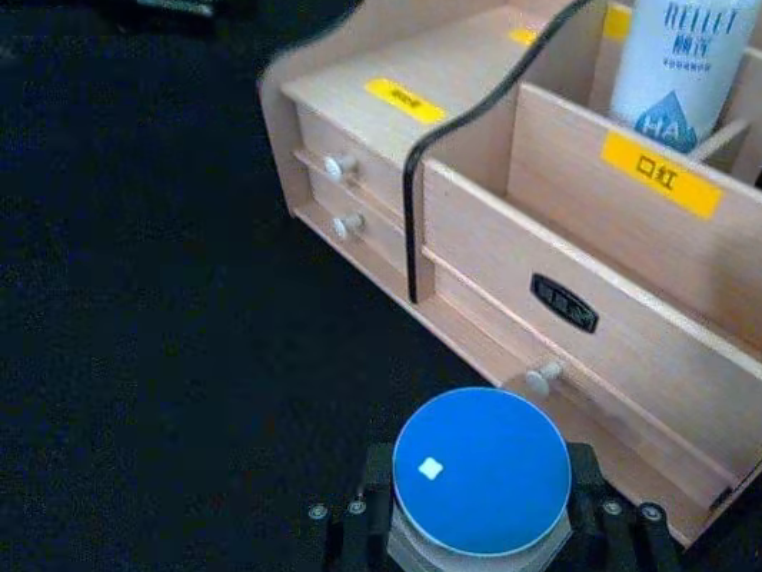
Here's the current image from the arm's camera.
how far between the white bottle seen at (x=692, y=33) and the blue lid seen at (x=481, y=471)
Roughly is fine. -> around 164 millimeters
will need to grip the blue lid, how wide is it
Roughly is fine. -> around 47 millimeters
Compare the depth of the white bottle and the blue lid. Which is farther? -> the white bottle
